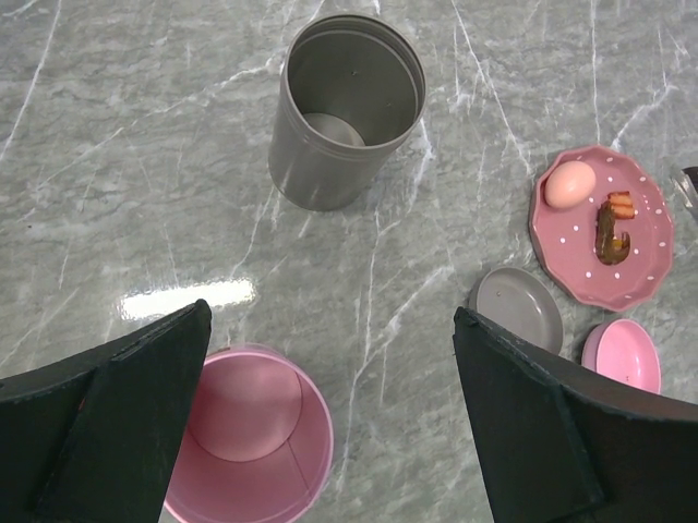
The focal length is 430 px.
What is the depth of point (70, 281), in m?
0.37
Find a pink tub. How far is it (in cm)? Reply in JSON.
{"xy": [245, 447], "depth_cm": 38.1}
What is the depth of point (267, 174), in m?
0.43
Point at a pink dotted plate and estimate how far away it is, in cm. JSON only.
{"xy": [578, 267], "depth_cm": 49.1}
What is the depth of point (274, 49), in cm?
45.3
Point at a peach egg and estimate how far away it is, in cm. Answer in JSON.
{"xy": [569, 183], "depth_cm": 46.4}
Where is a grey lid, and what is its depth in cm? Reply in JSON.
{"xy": [515, 311], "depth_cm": 47.0}
